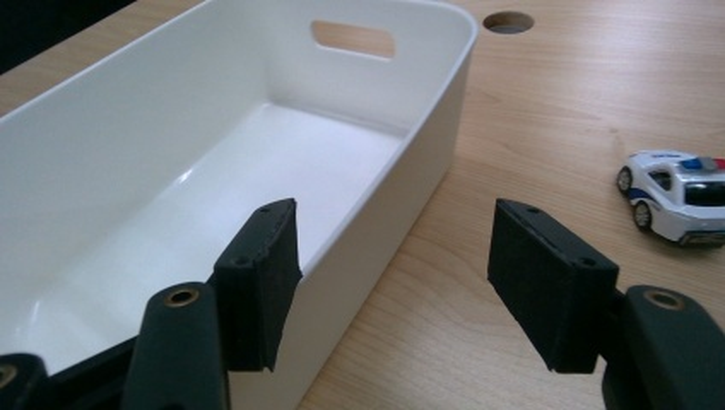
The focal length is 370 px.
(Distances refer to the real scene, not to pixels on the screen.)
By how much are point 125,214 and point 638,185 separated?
32.7 centimetres

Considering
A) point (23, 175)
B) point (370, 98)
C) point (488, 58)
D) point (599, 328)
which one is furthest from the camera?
point (488, 58)

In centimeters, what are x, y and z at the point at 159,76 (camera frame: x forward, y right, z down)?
(25.2, -13.8, -8.8)

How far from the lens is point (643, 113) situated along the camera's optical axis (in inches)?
10.48

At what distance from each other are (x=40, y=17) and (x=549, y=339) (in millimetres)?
1413

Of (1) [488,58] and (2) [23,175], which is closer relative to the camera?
(2) [23,175]

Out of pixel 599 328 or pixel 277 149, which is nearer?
pixel 599 328

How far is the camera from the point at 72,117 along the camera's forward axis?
21.8 centimetres

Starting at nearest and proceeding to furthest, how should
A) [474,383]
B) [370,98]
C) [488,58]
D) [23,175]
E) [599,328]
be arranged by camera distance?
[599,328], [474,383], [23,175], [370,98], [488,58]

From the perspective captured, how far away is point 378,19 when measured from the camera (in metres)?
0.25

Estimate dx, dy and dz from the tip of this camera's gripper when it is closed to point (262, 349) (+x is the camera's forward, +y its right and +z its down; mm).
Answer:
(-41, -28, 22)

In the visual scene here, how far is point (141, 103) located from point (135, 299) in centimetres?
12.9

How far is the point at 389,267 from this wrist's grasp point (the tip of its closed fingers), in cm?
10.6

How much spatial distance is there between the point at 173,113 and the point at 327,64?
12.0 centimetres

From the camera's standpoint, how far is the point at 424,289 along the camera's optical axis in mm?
203

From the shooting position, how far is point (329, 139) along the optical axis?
11.61 inches

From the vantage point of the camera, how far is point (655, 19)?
342 millimetres

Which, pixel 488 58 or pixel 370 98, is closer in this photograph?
pixel 370 98

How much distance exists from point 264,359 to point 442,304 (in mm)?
140

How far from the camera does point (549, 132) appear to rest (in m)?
0.27

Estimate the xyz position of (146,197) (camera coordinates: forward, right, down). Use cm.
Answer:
(26.9, -15.7, -0.5)

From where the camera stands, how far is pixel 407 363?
18.0 cm

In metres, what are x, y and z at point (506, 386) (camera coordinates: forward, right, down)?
(0.168, 0.066, 0.083)

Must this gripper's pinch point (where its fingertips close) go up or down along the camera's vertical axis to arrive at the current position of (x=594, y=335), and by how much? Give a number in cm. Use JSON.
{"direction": "down", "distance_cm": 1.9}

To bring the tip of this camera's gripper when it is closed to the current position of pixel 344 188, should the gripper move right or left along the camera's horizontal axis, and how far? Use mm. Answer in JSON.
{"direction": "left", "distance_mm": 21}

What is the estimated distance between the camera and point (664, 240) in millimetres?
202

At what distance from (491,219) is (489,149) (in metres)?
0.06
